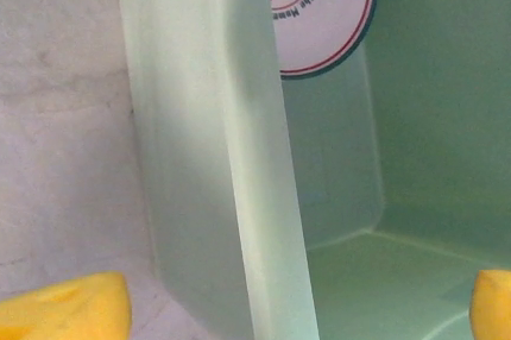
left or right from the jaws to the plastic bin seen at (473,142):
right
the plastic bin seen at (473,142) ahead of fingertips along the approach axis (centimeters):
22.1
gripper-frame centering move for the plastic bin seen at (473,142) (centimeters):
right: 12.5 and down: 8.7
